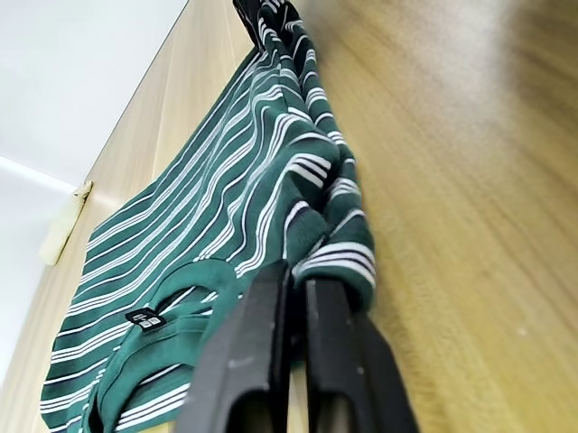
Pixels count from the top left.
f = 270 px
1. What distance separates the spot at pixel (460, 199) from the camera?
around 9.6 centimeters
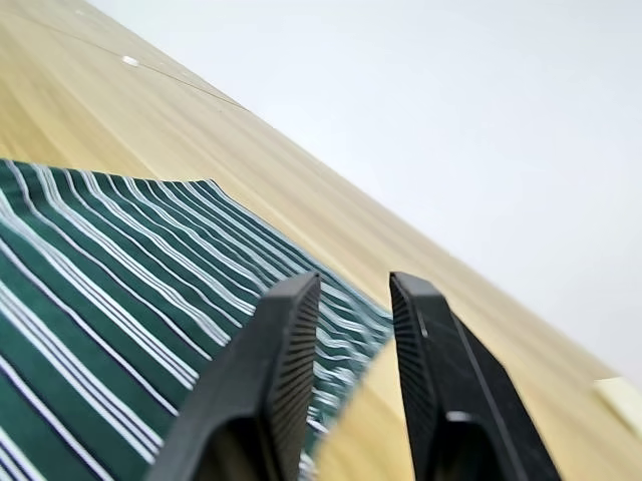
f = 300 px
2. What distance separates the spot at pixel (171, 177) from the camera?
around 32.4 centimeters
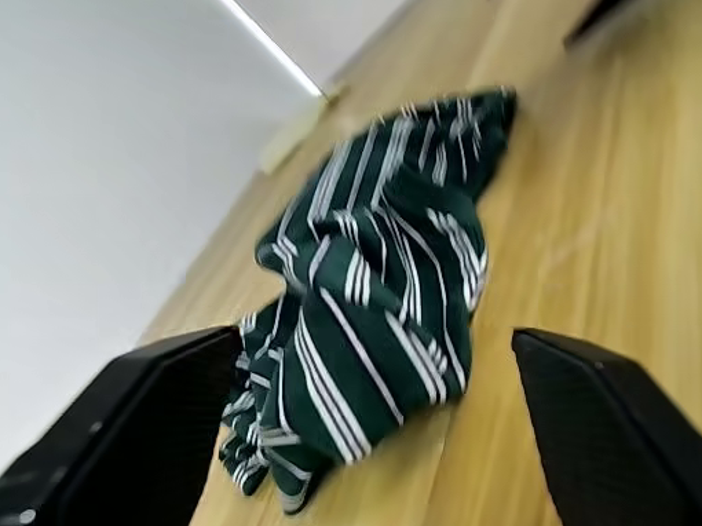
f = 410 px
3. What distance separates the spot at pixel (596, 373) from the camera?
around 6.5 centimeters
